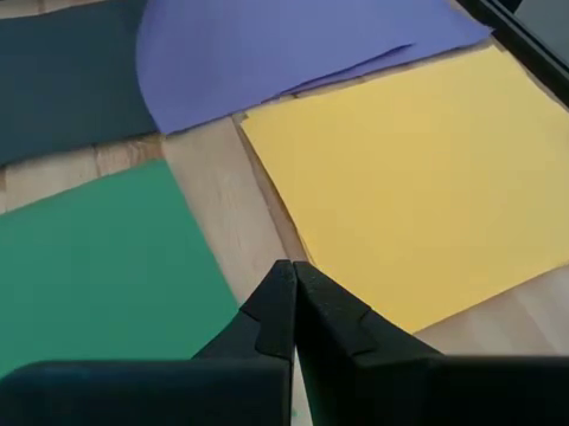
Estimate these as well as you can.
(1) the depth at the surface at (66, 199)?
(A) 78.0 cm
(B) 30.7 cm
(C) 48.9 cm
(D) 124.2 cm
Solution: B
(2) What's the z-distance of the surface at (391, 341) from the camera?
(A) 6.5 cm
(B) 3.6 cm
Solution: A
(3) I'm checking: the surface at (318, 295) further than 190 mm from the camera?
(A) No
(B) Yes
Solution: A
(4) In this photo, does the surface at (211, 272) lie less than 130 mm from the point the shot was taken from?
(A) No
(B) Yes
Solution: A
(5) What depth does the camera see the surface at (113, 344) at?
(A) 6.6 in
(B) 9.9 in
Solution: B
